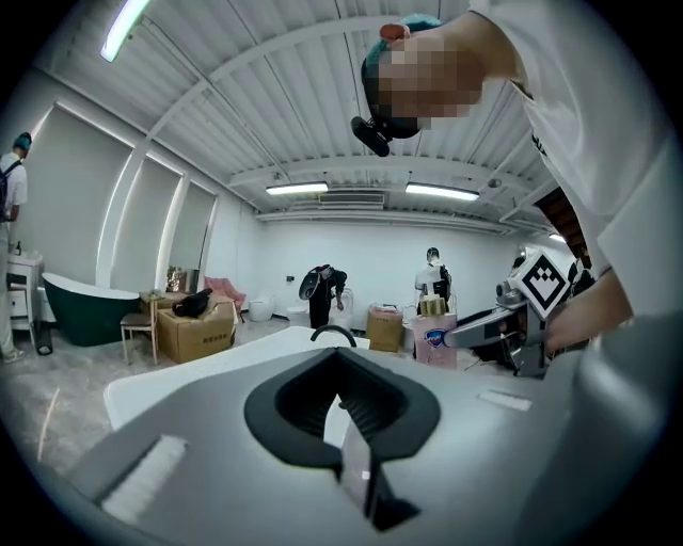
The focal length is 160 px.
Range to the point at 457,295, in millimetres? about 3178mm
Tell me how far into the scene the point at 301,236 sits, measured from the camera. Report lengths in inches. about 157.4in
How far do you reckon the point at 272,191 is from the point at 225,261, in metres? about 1.874m
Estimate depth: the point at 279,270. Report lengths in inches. about 157.3in
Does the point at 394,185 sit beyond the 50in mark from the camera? yep
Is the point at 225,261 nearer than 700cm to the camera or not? yep
